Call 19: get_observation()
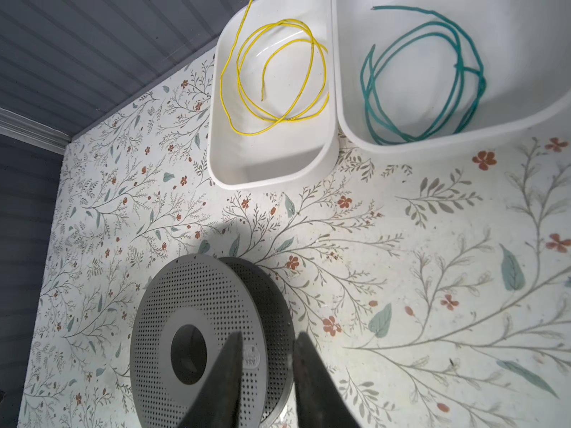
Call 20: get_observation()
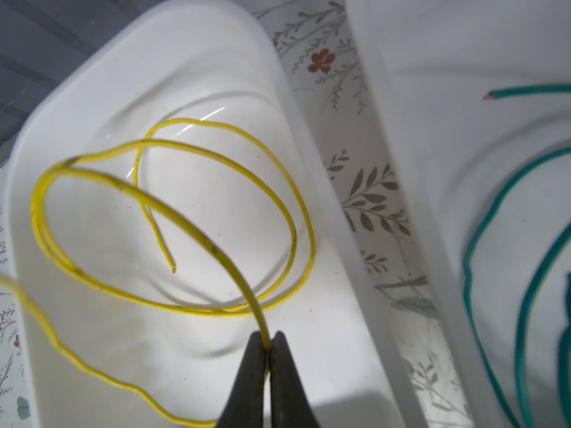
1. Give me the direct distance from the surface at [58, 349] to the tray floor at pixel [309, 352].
5 inches.
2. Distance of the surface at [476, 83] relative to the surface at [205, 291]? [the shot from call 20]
7 inches.
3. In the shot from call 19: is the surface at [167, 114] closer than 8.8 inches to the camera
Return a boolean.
False
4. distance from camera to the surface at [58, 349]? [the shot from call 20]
5 inches.
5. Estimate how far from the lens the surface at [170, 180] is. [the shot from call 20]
6 inches.
